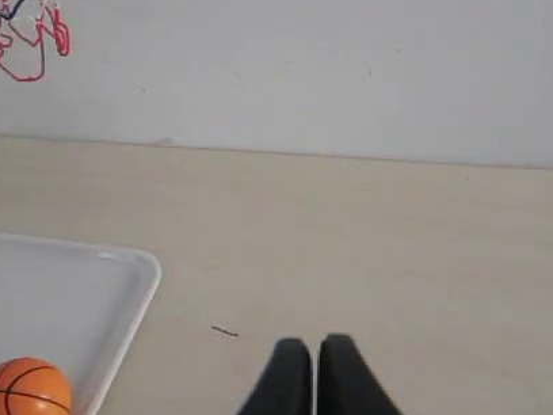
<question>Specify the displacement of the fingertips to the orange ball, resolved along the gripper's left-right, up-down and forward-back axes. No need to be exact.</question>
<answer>Left: 174mm, down: 181mm and forward: 238mm</answer>
